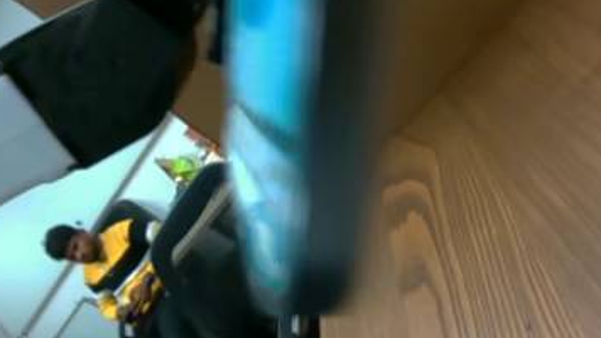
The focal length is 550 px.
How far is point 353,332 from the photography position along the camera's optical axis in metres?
0.632

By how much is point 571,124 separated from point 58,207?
8.924 feet

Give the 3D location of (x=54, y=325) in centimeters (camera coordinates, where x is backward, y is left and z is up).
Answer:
(-298.5, 137.7, -87.5)

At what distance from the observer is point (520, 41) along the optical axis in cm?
69.5

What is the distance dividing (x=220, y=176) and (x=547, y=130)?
1.144 metres

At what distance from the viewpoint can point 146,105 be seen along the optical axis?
0.232 m

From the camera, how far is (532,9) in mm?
717

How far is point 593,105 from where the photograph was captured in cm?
51.2

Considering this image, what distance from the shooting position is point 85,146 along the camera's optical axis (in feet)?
0.787

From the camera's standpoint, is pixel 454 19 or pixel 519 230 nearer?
pixel 519 230

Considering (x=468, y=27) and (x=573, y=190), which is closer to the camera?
(x=573, y=190)

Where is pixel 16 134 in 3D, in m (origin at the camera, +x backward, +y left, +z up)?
(-0.240, 0.125, 0.015)

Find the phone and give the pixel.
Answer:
(287, 97)

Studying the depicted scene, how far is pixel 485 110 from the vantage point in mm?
669

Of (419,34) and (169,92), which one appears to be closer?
(169,92)

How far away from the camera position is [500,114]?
24.98 inches

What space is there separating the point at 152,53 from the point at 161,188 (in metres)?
2.529

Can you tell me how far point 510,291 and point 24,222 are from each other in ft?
9.315
